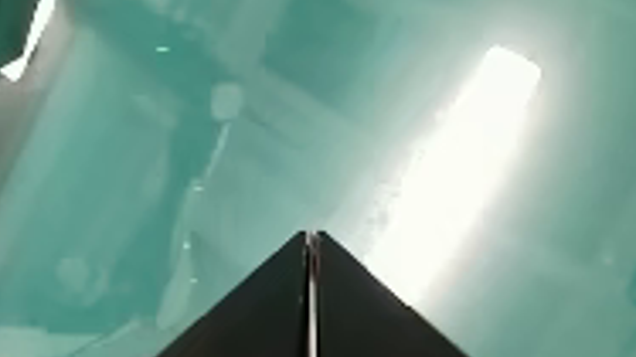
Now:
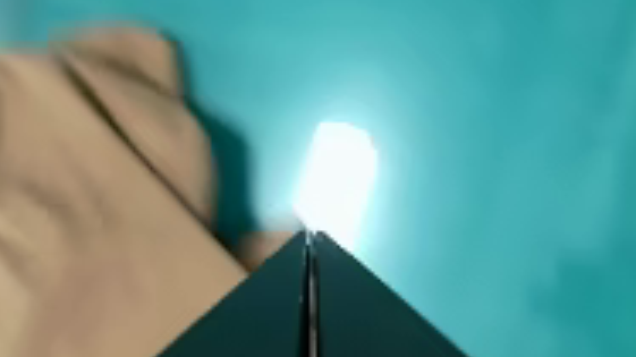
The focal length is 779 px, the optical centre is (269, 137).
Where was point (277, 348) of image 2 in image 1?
on the gripper
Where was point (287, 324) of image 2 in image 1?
on the gripper
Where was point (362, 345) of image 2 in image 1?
on the gripper
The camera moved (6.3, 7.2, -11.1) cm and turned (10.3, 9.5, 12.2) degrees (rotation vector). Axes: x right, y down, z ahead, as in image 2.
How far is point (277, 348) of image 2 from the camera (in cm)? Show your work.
Match in image 1: it moves with the camera, so can't triangulate
Estimated depth ≈ 11.3 cm
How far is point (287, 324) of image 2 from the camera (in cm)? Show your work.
Match in image 1: it moves with the camera, so can't triangulate
Estimated depth ≈ 12.2 cm
